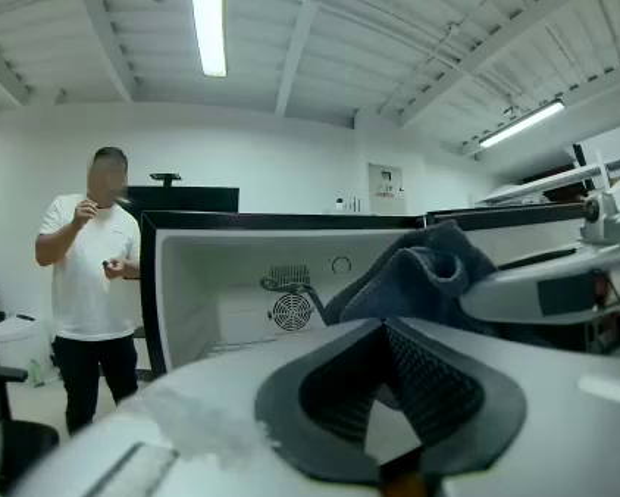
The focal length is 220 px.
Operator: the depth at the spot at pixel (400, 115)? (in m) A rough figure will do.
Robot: 2.4 m
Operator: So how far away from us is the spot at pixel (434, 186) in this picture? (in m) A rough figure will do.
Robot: 2.6 m
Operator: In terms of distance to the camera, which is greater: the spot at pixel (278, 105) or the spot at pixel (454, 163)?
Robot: The spot at pixel (454, 163)
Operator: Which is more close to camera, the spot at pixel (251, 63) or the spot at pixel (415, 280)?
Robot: The spot at pixel (415, 280)
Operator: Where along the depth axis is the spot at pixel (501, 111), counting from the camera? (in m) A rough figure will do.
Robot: 1.8 m
